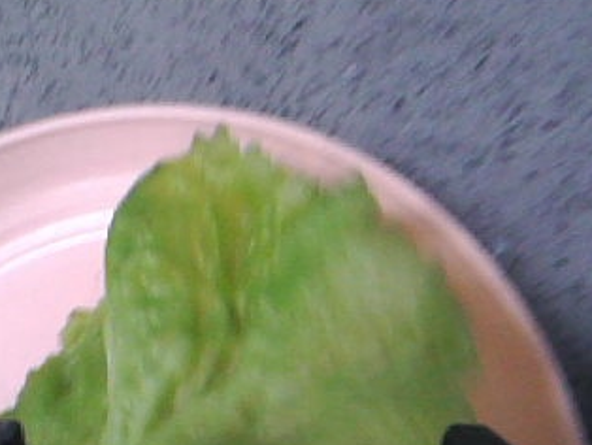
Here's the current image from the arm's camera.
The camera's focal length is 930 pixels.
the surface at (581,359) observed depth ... 21.9 centimeters
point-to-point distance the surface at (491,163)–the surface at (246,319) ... 8.9 centimeters
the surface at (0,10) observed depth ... 29.2 centimeters
